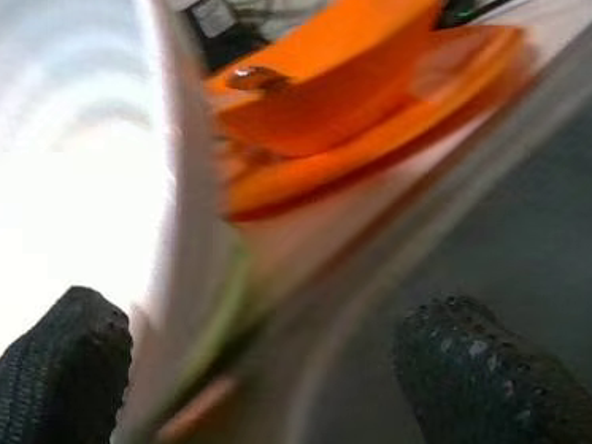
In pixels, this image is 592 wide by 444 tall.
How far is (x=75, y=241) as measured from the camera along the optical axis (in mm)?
189

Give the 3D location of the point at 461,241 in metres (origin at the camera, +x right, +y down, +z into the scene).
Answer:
(0.064, 0.008, 0.257)

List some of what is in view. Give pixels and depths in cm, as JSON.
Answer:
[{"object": "orange plate", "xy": [384, 129], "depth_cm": 35.6}]

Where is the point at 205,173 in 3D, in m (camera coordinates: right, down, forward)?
(-0.016, -0.008, 0.107)

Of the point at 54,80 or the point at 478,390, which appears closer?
the point at 478,390

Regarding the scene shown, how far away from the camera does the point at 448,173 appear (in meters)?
0.287

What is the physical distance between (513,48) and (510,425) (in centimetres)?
31.0

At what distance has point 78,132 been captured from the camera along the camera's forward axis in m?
0.190

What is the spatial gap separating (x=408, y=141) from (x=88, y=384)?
27.3 cm

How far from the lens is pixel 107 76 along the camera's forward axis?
0.585 ft

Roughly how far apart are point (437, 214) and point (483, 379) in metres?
0.191

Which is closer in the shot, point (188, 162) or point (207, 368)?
point (188, 162)

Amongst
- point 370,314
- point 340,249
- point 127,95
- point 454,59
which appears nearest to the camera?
point 127,95

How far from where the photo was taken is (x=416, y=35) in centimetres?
33.6

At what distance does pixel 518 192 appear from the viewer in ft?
0.903

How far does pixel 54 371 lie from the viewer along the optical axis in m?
0.071

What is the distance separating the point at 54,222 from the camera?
0.634ft

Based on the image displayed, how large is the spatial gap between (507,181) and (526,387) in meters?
0.211
